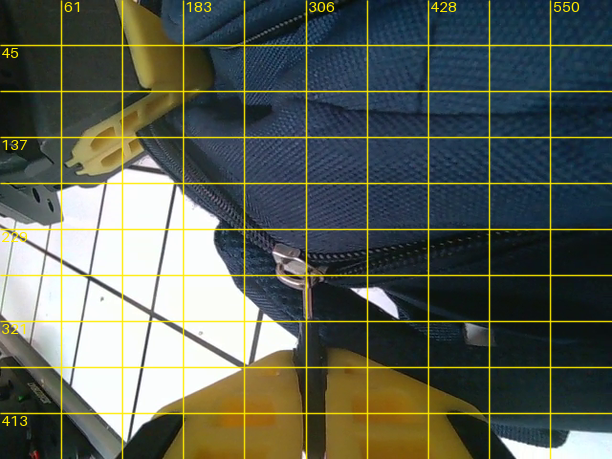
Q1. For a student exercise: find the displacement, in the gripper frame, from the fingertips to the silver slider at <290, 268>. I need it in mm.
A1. Relative to the jaws and in their own frame, the silver slider at <290, 268> is 6 mm left, 21 mm up and 15 mm forward.

